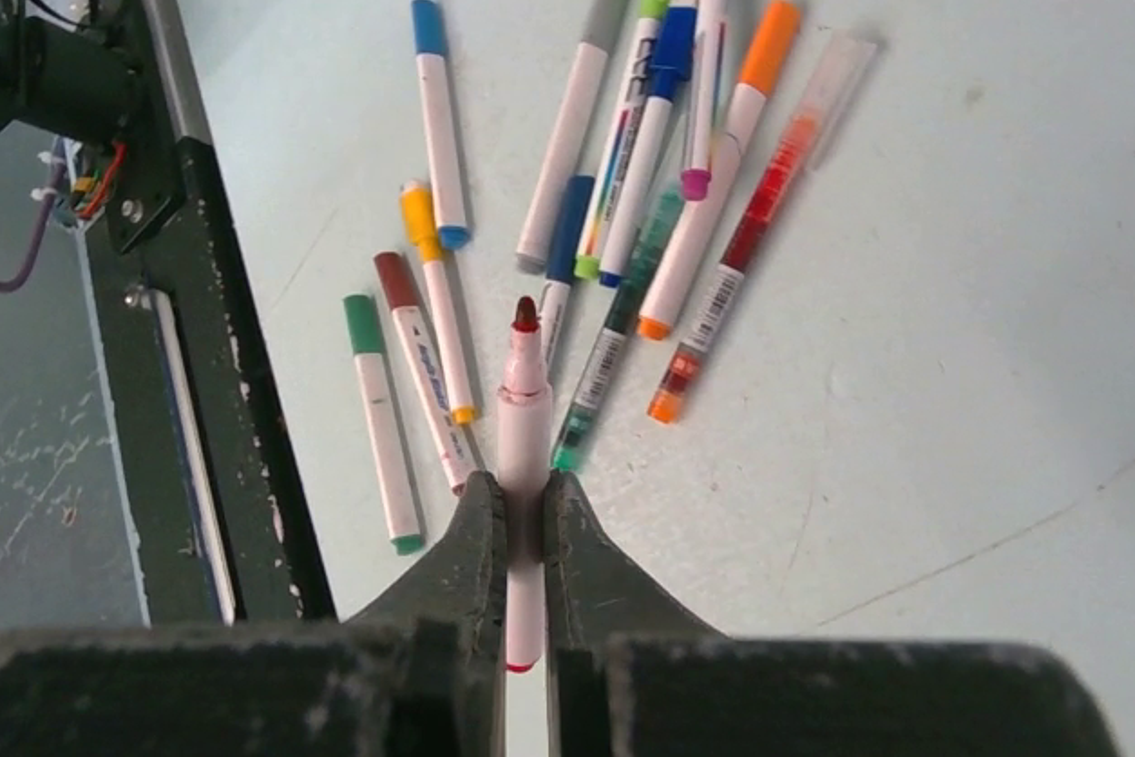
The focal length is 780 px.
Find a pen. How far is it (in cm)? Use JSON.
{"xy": [848, 55], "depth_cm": 25.1}
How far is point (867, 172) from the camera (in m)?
0.251
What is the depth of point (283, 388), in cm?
40.2
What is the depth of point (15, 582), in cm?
53.2
